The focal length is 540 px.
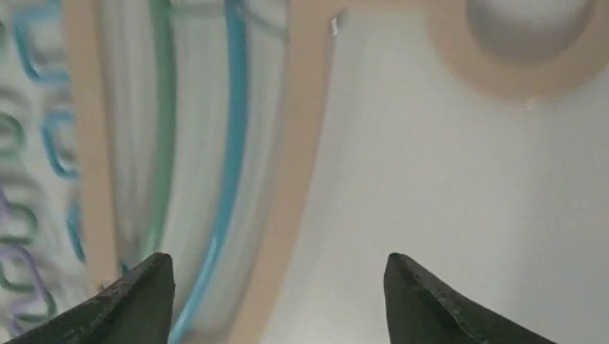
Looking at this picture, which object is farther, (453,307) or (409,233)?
(409,233)

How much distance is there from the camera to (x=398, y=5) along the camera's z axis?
0.739 ft

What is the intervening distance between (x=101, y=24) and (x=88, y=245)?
4.47 inches

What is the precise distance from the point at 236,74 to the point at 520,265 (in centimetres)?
15.5

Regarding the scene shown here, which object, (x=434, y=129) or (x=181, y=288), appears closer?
(x=434, y=129)

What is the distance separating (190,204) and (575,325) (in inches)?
7.51

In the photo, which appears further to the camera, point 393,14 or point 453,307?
point 393,14

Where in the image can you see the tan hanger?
(301, 150)

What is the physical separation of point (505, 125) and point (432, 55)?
4.3cm

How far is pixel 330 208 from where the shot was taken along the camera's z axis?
254 millimetres

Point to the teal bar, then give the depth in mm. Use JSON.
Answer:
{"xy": [233, 88], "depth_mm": 244}

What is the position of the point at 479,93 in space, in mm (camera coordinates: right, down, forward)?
(73, -33, 229)

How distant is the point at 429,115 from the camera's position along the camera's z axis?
23.5 cm

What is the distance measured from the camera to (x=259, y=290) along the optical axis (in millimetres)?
272

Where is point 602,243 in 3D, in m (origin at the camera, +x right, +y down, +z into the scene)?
(0.130, 0.031, 0.238)

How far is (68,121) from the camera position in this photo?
0.861 feet

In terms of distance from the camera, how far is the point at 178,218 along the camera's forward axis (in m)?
0.266

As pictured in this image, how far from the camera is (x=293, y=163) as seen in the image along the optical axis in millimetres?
251

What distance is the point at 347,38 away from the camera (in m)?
0.232
